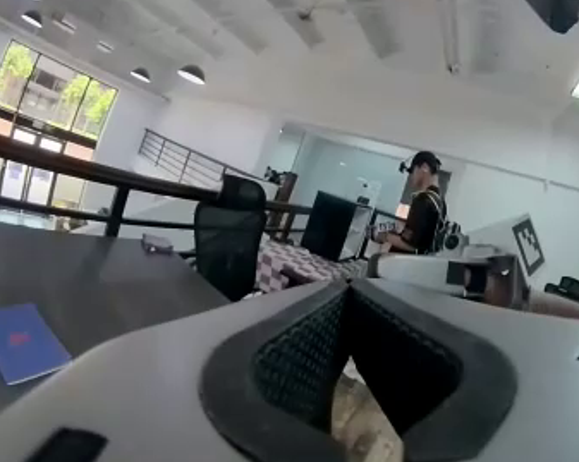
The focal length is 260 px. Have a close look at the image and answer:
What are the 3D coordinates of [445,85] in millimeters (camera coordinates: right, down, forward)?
(1901, -1734, 2453)

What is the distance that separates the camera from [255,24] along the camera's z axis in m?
3.44

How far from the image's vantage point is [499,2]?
117.1 centimetres

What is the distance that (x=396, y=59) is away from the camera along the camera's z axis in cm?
280.4

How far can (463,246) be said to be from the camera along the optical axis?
0.24 metres

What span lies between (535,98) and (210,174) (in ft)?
17.32

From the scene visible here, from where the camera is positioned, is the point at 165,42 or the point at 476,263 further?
the point at 165,42

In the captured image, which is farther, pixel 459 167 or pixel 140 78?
pixel 140 78

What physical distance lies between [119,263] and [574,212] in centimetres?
357.8

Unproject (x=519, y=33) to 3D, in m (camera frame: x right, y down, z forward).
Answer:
(2.144, -1.756, 1.346)

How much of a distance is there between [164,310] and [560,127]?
361.0 centimetres

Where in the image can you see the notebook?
[23, 340]

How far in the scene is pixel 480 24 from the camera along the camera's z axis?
1.53 meters

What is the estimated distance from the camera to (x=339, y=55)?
130.12 inches

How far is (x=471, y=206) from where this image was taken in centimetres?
242.4

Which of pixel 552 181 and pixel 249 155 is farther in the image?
pixel 249 155

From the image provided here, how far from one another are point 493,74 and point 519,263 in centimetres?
342.5

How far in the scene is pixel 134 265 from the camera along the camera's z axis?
3.089 feet
